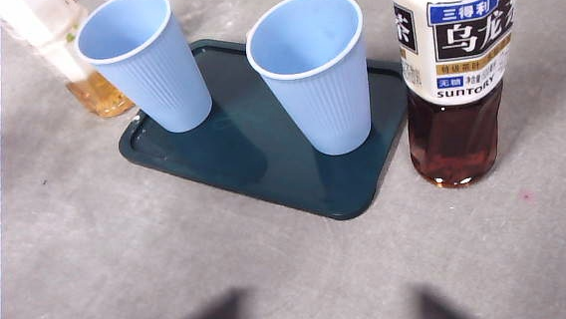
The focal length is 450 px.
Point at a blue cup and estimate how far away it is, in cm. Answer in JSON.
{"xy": [132, 38], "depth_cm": 40.5}
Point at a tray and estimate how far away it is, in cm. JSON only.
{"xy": [249, 150], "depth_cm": 41.1}
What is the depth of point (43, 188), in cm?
45.4
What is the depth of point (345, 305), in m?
0.322
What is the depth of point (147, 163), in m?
0.429
